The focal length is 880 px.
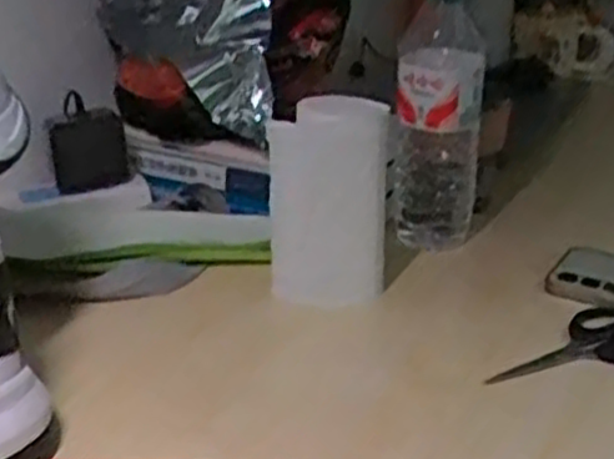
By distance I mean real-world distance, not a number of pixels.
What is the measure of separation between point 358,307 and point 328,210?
7.2 cm

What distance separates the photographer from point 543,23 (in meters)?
1.29

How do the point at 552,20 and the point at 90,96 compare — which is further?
the point at 552,20

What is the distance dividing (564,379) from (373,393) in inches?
4.78

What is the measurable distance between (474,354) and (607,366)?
0.08 metres

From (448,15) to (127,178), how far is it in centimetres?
31.4

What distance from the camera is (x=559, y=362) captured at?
55.6 centimetres

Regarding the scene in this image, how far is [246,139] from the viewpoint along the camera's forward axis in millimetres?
770

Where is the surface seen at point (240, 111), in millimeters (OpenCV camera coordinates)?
(-59, -105, 785)

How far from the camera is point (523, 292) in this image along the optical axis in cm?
65.1

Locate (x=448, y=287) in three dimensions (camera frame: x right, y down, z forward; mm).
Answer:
(106, 43, 653)

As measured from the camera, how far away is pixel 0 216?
74.0 centimetres

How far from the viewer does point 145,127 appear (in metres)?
0.82

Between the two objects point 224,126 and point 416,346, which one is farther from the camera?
point 224,126

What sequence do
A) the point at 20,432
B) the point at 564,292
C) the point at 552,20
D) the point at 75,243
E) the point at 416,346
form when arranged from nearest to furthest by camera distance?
the point at 20,432 → the point at 416,346 → the point at 564,292 → the point at 75,243 → the point at 552,20

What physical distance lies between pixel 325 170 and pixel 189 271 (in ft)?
0.49

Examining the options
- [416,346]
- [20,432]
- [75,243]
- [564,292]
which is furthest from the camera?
[75,243]

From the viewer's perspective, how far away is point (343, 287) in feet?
2.03

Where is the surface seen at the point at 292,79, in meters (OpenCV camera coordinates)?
(-0.013, -0.142, 0.832)

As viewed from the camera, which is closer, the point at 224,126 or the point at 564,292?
the point at 564,292

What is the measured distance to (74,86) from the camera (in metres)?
0.77

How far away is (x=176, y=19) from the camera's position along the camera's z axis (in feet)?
2.97

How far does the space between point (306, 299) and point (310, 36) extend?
12.41 inches
